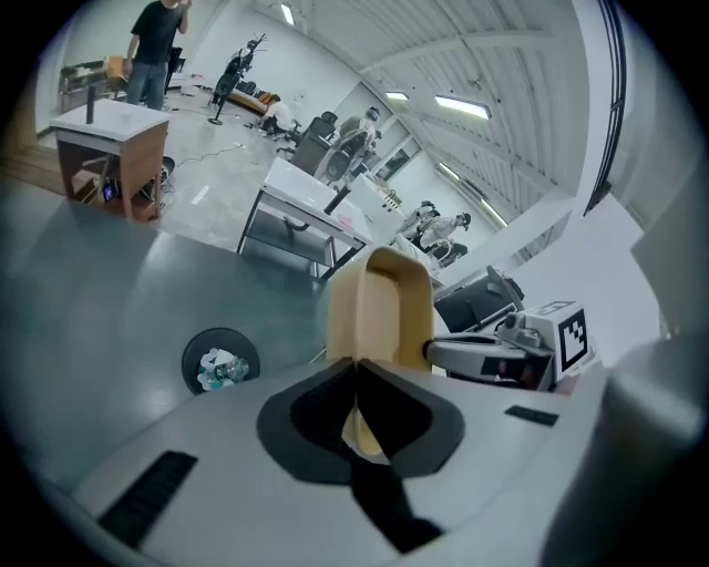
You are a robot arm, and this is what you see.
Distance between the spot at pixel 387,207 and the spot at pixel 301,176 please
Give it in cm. around 293.6cm
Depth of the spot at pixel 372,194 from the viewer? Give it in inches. around 124.1in
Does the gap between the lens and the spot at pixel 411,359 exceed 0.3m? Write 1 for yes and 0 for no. 0
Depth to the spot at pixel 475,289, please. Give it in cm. around 117.9cm
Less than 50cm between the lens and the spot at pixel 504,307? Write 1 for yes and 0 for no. 0
